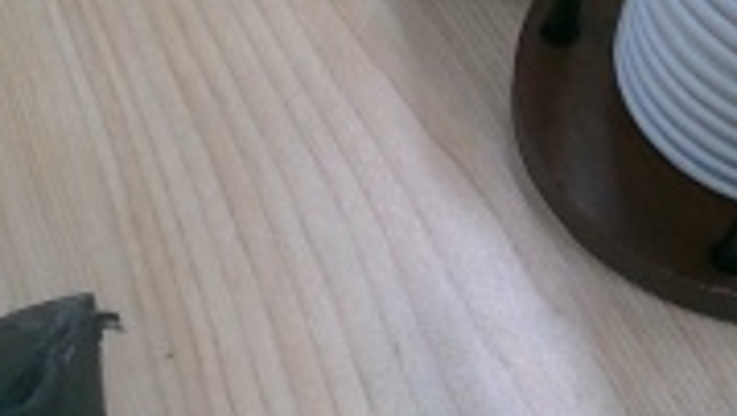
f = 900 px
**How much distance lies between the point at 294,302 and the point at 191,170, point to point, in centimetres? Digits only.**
4.3

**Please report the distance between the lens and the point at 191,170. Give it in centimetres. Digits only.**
20.7

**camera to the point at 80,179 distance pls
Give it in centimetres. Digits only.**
20.8

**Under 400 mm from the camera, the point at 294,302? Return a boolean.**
True

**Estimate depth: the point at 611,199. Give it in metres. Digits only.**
0.183

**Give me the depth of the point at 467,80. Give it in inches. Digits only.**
8.4

